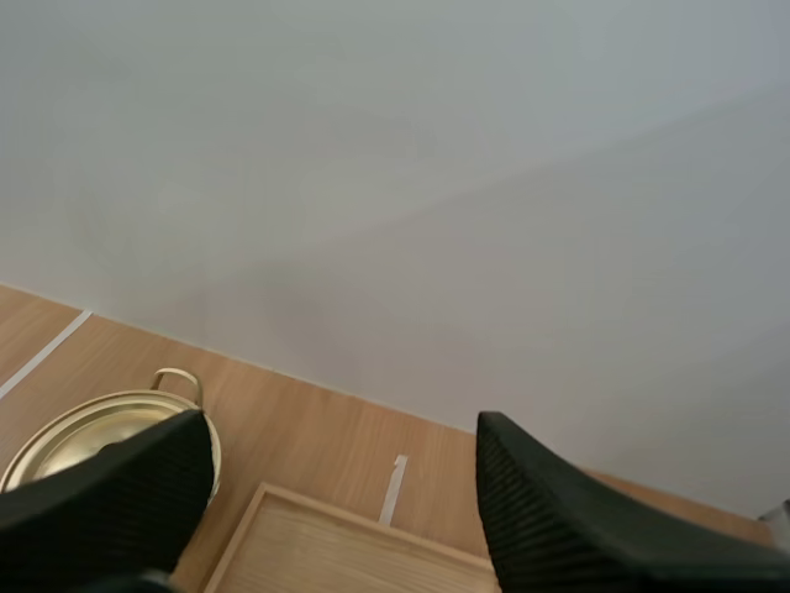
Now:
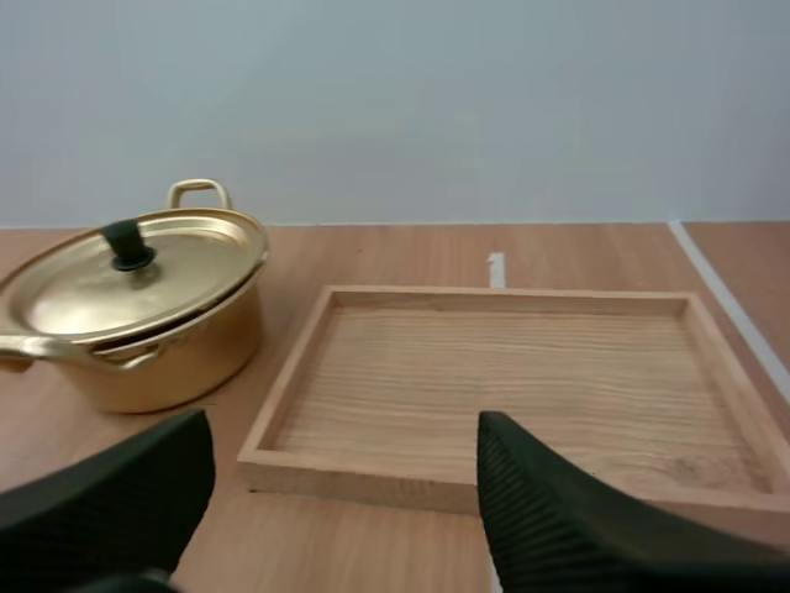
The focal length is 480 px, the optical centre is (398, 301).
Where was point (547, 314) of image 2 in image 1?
[412, 552]
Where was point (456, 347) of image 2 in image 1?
[338, 571]
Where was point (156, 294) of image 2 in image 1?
hidden
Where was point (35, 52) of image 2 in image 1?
[60, 195]
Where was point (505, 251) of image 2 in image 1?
[410, 456]
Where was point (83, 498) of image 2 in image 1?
on the gripper
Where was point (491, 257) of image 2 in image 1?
[397, 460]
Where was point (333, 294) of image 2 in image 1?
[265, 493]
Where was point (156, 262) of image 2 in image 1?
hidden
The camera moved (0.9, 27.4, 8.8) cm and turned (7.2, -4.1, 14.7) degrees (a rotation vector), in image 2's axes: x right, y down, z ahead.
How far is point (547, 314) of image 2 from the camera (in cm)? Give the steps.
In image 1: (412, 552)
Lens distortion: small
Without the rotation = (412, 552) rotated by (-7.2, 4.1, -14.7) degrees = (526, 619)
Parallax in y = 619 - 314 = 305 px
Pixels from centre = 619 - 301 = 318 px
Depth = (focal length × move down - pixels from centre × move ahead) / parallax = (480 × 27.4 - 318 × 8.8) / 305 = (13152 - 2798.4) / 305 = 10353.6 / 305 = 33.9 cm
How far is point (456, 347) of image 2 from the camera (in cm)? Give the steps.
In image 1: (338, 571)
Lens distortion: small
Without the rotation = (338, 571) rotated by (-7.2, 4.1, -14.7) degrees = (453, 659)
Parallax in y = 659 - 347 = 312 px
Pixels from centre = 659 - 301 = 358 px
Depth = (focal length × move down - pixels from centre × move ahead) / parallax = (480 × 27.4 - 358 × 8.8) / 312 = (13152 - 3150.4) / 312 = 10001.6 / 312 = 32.1 cm
